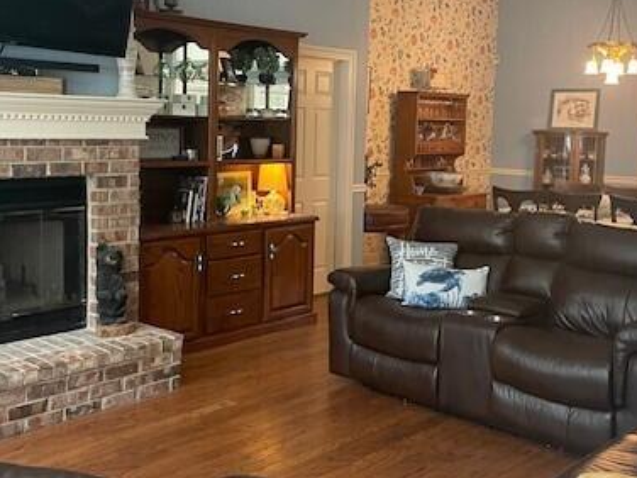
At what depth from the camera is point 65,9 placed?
412 centimetres

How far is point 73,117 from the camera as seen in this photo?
427 centimetres

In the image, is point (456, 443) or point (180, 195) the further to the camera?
point (180, 195)

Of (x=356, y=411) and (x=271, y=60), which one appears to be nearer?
(x=356, y=411)

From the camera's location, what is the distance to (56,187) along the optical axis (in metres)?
4.39

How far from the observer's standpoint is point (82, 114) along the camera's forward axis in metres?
4.30

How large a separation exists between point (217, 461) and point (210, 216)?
2109 millimetres

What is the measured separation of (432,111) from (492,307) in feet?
13.6

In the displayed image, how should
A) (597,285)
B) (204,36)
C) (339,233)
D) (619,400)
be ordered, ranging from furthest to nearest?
(339,233)
(204,36)
(597,285)
(619,400)

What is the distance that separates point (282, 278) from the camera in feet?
18.8

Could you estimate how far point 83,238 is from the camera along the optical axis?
4.54 meters

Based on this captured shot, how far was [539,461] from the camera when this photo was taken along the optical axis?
12.1 ft

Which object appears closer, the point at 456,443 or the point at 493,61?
the point at 456,443

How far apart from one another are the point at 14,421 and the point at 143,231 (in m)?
1.44

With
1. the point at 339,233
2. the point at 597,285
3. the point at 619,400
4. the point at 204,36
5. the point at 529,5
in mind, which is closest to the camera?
the point at 619,400

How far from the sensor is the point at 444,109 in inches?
322

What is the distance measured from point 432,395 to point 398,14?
4.69 m

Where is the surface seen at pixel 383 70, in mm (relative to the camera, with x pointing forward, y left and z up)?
(7723, -635, 1641)

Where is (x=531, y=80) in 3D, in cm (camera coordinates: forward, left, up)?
(897, -240, 179)

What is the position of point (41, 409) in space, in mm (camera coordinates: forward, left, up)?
(3950, 1335, -816)

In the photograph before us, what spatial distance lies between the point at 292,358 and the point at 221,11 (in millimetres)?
2421

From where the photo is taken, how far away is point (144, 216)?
537 cm

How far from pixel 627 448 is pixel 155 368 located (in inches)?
102
